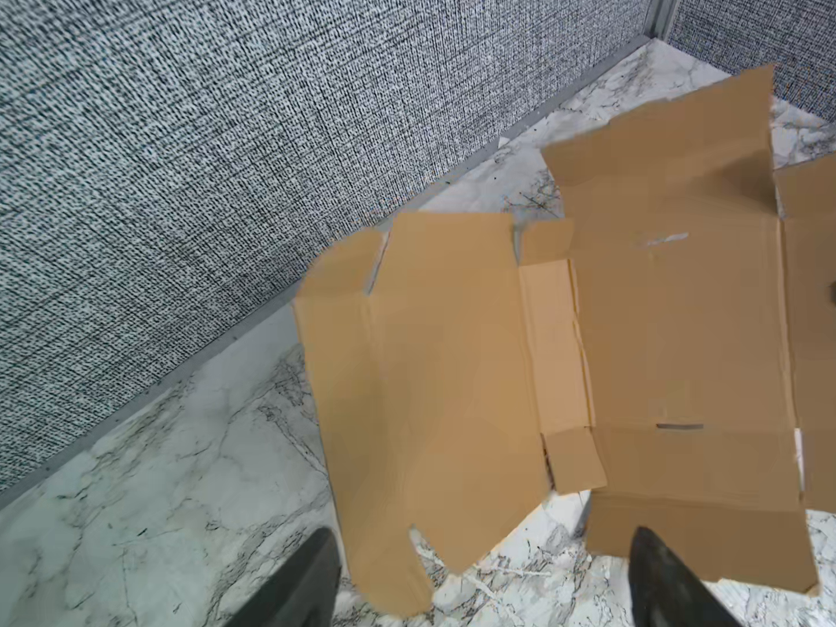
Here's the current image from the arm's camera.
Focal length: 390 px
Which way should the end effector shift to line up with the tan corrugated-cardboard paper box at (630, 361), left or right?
My answer: right.

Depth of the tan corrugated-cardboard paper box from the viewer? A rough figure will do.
30 cm or so.

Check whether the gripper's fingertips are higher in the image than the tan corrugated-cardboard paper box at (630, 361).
No.

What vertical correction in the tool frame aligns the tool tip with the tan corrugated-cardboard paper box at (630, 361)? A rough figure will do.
It's 7 cm down in the gripper's frame.

